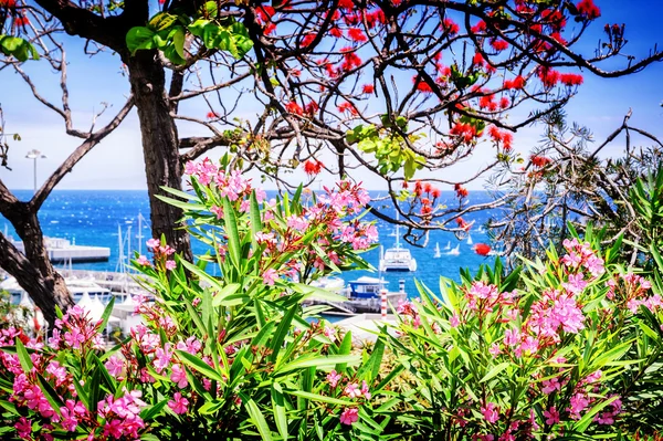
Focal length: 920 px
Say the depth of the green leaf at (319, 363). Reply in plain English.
The scene depth at the green leaf at (319, 363) is 1.60 m.

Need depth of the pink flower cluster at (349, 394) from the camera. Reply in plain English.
The pink flower cluster at (349, 394) appears at a camera distance of 1.68 m.

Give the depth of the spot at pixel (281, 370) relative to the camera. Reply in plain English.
Seen from the camera, the spot at pixel (281, 370) lies at a depth of 1.60 m.

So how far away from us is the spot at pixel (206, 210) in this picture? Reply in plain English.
The spot at pixel (206, 210) is at a depth of 1.89 m.

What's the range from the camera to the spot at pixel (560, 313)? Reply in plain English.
The camera is separated from the spot at pixel (560, 313) by 1.67 m.

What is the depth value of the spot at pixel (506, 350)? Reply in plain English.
The distance between the lens and the spot at pixel (506, 350) is 1.68 m.

